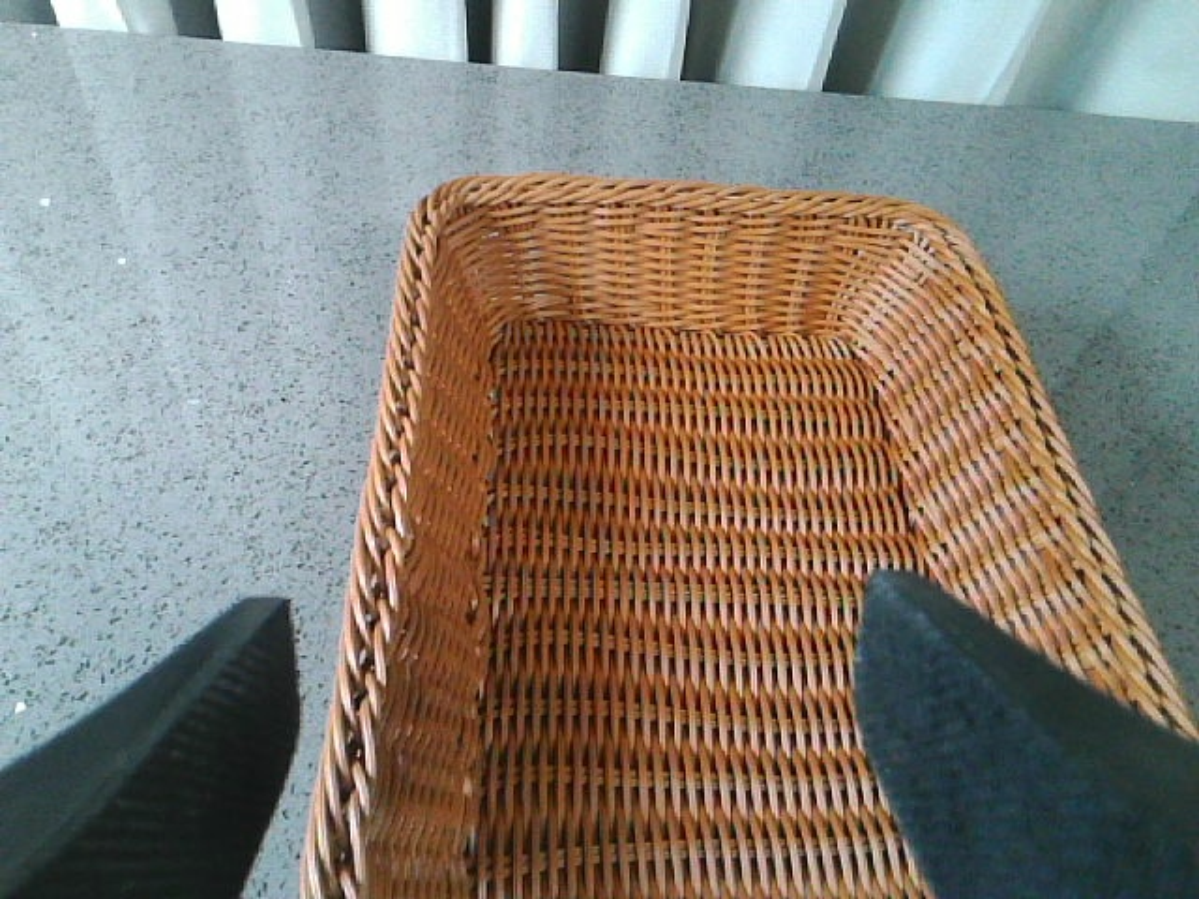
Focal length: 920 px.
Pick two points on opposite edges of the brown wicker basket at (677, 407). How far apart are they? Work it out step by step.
Real size ≈ 24.3 cm
Edge pixels: (356, 536), (1106, 536)
Apparent size = 1106 - 356 = 750 px
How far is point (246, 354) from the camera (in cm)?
40.7
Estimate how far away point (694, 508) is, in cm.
36.3
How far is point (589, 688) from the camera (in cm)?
31.2
